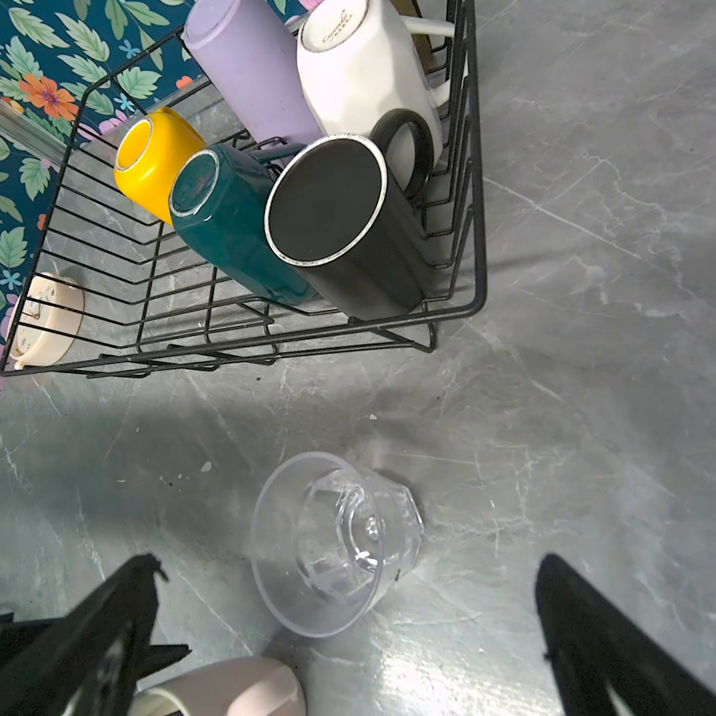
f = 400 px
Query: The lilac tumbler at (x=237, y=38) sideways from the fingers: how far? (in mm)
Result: 69 mm left
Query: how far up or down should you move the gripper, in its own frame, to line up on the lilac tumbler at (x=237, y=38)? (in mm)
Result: 141 mm up
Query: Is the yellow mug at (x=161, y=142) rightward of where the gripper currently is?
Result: no
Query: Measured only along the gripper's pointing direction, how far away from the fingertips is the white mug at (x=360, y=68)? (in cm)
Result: roughly 21.7 cm
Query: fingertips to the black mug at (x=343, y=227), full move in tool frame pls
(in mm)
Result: 4 mm right, 43 mm up, 159 mm forward
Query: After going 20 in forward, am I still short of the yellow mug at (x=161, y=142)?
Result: no
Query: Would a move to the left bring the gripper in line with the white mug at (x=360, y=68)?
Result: no
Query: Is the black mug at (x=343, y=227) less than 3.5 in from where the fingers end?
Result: no
